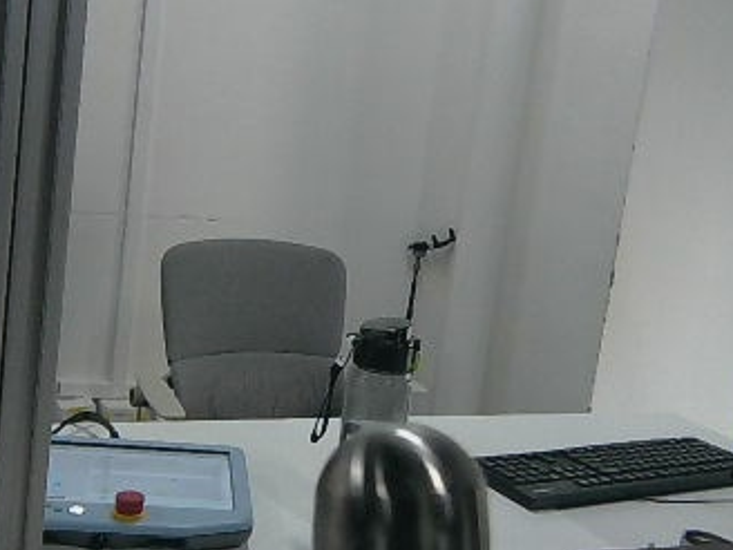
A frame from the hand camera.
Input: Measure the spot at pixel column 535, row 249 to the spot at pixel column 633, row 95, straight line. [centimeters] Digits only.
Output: 46
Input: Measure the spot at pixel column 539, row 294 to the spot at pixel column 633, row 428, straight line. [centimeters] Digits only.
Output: 95
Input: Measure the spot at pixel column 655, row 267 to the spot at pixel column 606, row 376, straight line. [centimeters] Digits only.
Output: 28
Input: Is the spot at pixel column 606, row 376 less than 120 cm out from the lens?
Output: no
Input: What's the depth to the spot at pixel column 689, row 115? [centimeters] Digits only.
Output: 240
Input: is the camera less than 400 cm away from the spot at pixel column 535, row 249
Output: yes
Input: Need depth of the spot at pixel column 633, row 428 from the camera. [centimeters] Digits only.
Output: 166
